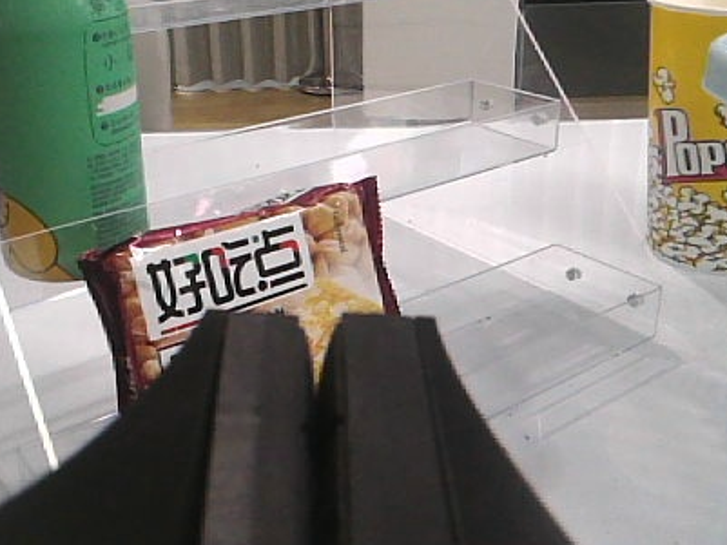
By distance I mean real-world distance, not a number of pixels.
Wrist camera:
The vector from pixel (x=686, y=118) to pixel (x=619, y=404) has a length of 0.204 metres.
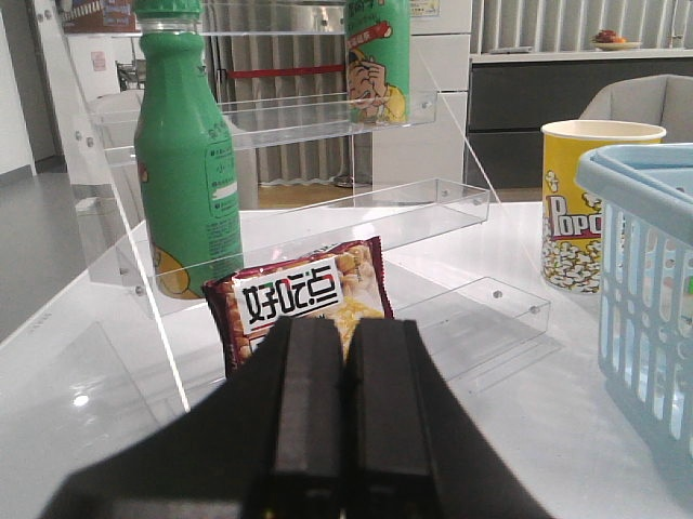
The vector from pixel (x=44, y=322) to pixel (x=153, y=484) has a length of 0.590 metres.
